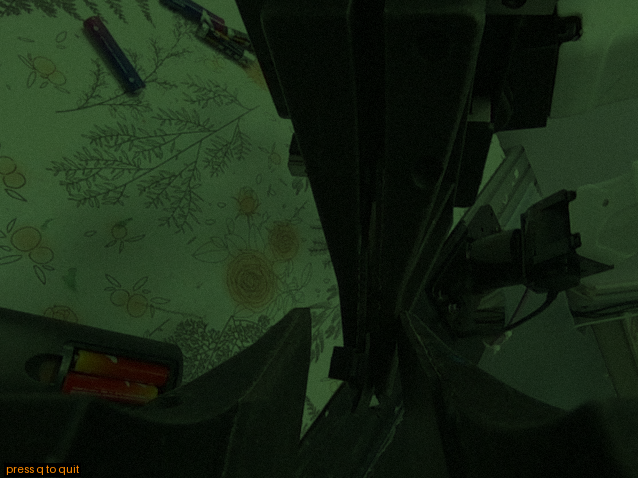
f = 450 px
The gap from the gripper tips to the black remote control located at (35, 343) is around 5.8 inches.
